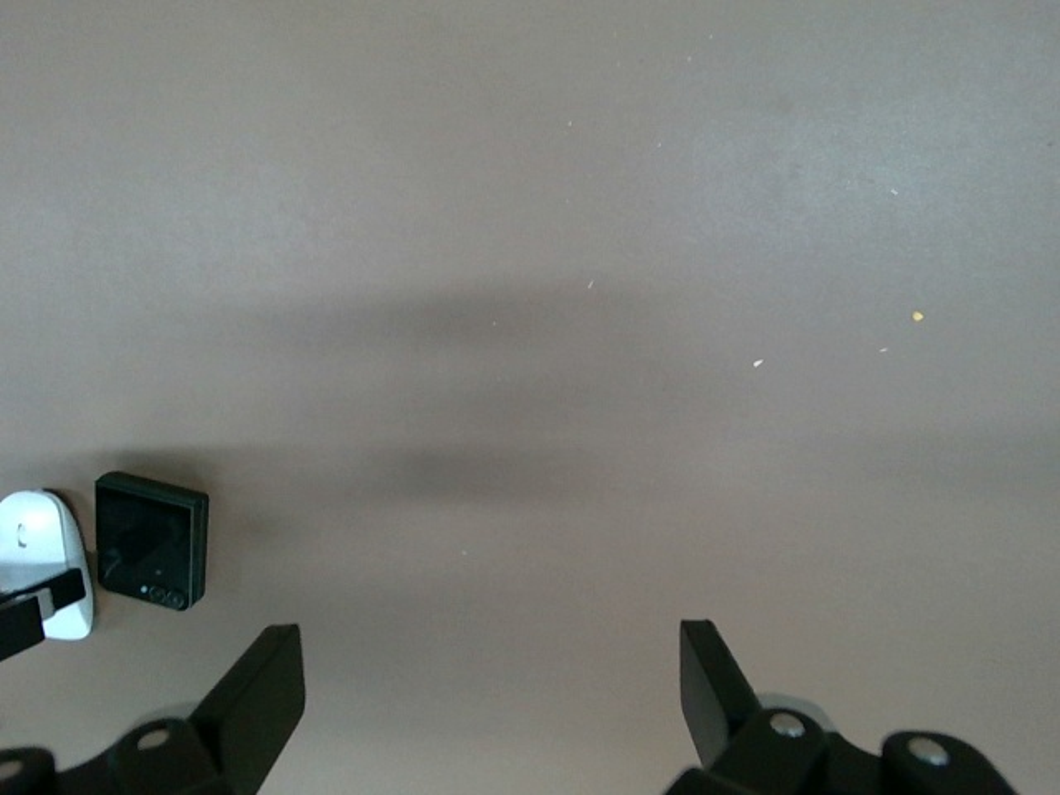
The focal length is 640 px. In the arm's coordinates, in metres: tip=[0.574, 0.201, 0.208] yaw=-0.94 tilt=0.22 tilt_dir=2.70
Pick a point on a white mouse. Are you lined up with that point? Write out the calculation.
White mouse: pixel (42, 545)
Going straight down, the gripper lands at: (582, 424)
Error right in the image ≈ -0.361 m
Error up in the image ≈ -0.093 m
Image right, in the arm's axes = (cos(yaw), sin(yaw)) = (cos(-0.94), sin(-0.94)) = (0.590, -0.808)
Image up, in the arm's axes = (-sin(yaw), cos(yaw)) = (0.808, 0.590)
Move = error right × image right + error up × image up = -0.361 × (0.590, -0.808) + (-0.093) × (0.808, 0.590) = (-0.288, 0.237) m
Target = tip + move = (0.574, 0.201) + (-0.288, 0.237) = (0.286, 0.438) m
Length of the move = √((-0.288)² + 0.237²) = 0.373 m
Lined up (within 0.02 m)? 0.373 ≥ 0.02, so no
